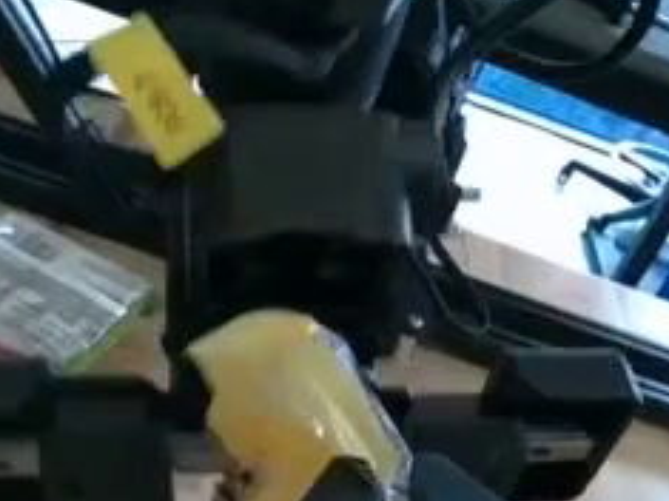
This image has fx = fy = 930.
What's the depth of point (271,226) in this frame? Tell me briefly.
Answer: 20.0cm from the camera.
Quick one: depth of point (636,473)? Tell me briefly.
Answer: Roughly 54.4cm.
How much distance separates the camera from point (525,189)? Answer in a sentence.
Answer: The depth is 316.1cm.
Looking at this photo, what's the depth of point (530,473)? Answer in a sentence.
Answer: Point (530,473) sits about 25.5cm away.
